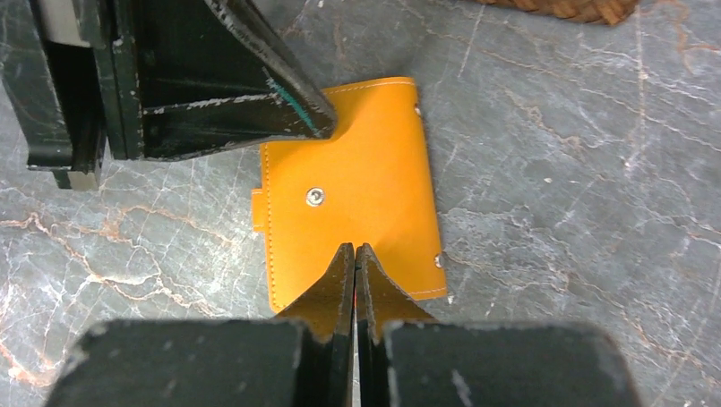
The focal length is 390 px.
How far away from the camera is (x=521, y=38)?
0.194 m

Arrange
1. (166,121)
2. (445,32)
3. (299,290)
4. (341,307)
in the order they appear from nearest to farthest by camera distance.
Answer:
(341,307) < (166,121) < (299,290) < (445,32)

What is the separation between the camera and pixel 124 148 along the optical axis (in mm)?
128

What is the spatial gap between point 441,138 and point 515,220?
5.5 cm

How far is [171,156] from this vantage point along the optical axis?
0.141 m

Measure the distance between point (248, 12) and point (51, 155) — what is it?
7.2cm

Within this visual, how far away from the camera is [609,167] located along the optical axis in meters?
0.187

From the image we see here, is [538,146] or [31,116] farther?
[538,146]

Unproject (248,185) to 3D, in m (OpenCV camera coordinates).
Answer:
(-0.058, -0.009, 0.201)

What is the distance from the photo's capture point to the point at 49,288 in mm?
206

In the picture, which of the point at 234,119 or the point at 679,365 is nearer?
the point at 234,119

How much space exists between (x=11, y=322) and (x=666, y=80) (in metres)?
0.360

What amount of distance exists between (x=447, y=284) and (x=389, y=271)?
3.6 cm

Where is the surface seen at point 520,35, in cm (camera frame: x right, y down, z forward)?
(8.0, -8.4, 19.4)

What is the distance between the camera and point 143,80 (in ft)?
0.394

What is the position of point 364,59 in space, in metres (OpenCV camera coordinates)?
(0.002, -0.074, 0.199)

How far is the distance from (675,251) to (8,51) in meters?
0.254

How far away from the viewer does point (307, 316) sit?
7.9 centimetres

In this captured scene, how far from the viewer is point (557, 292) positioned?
186 millimetres

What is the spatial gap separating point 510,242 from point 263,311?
0.128m

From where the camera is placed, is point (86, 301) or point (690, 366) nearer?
point (690, 366)

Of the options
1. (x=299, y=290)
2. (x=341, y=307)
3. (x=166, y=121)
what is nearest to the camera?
(x=341, y=307)

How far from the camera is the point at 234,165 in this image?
7.95 inches
